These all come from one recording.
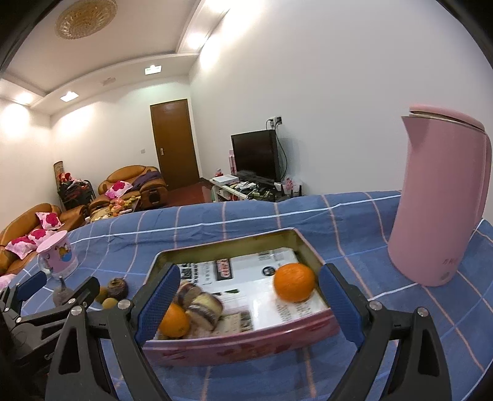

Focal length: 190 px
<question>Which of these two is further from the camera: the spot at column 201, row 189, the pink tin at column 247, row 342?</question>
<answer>I think the spot at column 201, row 189.</answer>
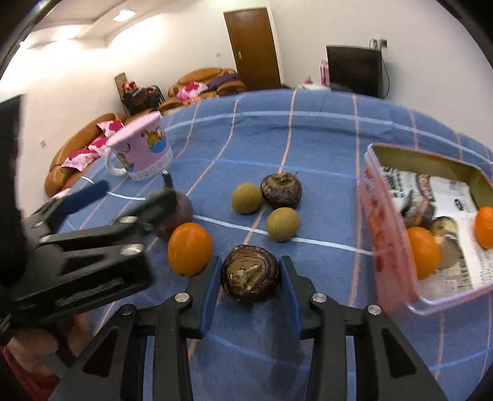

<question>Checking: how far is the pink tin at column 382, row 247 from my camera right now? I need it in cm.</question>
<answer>10.6 centimeters.</answer>
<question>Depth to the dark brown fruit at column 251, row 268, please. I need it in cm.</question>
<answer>10.5 centimeters.</answer>
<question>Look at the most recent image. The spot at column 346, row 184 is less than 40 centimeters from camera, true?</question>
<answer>yep</answer>
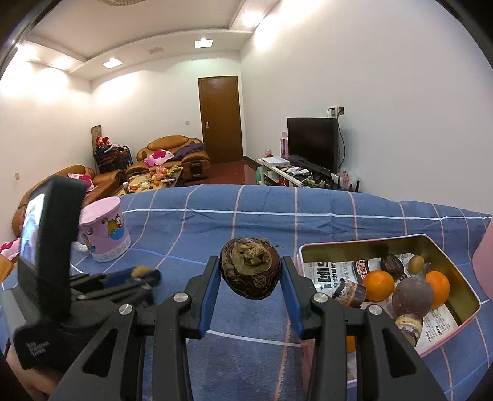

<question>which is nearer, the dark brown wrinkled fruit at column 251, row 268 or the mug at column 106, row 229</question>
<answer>The closer one is the dark brown wrinkled fruit.</answer>
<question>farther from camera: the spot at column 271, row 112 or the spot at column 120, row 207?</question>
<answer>That's the spot at column 271, row 112.</answer>
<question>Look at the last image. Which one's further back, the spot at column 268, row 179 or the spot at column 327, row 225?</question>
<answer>The spot at column 268, row 179 is farther.</answer>
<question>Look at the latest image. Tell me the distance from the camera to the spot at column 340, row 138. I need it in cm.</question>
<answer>That's 136.7 centimeters.</answer>
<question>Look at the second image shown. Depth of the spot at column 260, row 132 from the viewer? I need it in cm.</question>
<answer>Depth: 25.1 centimeters.</answer>
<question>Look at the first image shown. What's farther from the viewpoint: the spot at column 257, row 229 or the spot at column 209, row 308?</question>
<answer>I think the spot at column 257, row 229.</answer>
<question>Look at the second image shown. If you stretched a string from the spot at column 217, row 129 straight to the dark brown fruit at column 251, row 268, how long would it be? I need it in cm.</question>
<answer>24.8 centimeters or so.</answer>
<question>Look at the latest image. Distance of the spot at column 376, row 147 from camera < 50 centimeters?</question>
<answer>nope</answer>
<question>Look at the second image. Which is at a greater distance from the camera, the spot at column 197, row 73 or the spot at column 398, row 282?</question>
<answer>Looks like the spot at column 197, row 73.</answer>
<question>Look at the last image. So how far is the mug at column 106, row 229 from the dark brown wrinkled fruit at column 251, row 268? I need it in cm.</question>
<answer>Looks like 25.6 centimeters.</answer>
